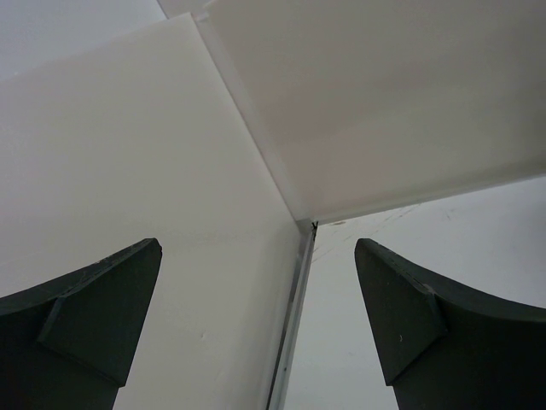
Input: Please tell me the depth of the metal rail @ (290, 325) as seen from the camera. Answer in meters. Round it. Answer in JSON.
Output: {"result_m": 0.70}
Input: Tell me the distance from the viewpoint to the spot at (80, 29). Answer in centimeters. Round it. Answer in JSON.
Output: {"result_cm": 50}
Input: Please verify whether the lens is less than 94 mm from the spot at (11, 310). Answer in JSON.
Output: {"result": true}
